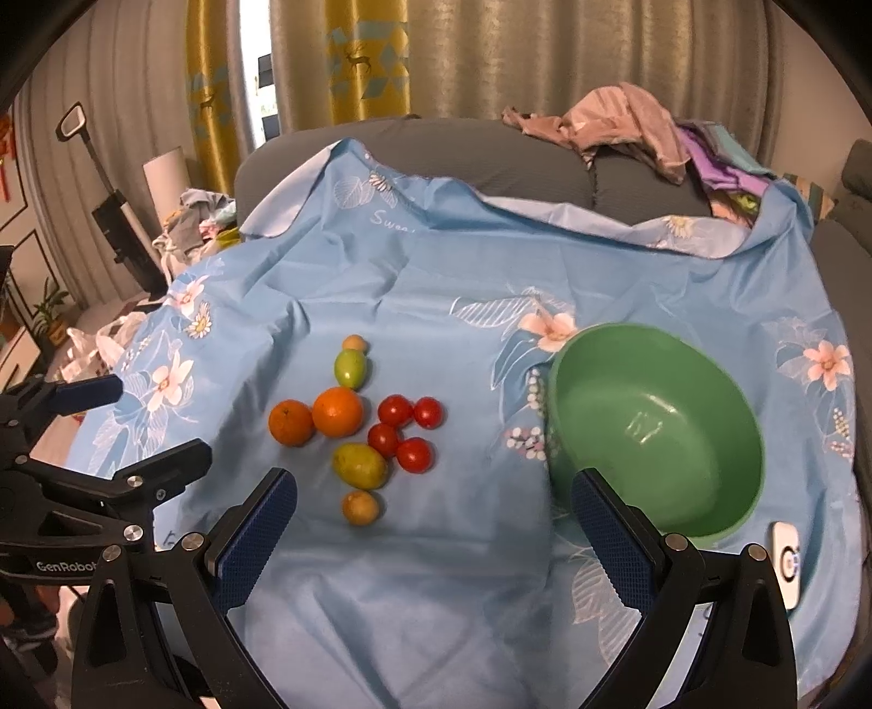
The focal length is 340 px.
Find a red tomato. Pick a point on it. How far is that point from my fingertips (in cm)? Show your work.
Where the fingertips would meet: at (437, 466), depth ≈ 12.9 cm
Red tomato: at (413, 454), depth ≈ 25.8 cm
Forward = object depth - fingertip depth = 25.8 - 12.9 = 12.9 cm
Right of the fingertips ≈ -1.8 cm
Down from the fingertips ≈ 2.6 cm
Distance = sqrt(forward^2 + right^2 + down^2) = sqrt(12.9^2 + (-1.8)^2 + 2.6^2) = 13.3 cm
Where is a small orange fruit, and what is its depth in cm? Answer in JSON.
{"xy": [292, 427], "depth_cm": 26.8}
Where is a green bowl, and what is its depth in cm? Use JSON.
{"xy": [640, 407], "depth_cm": 28.8}
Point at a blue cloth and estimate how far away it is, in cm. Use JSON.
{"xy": [473, 596], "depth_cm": 18.7}
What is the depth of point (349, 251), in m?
0.501
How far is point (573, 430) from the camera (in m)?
0.276
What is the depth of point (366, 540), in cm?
22.0
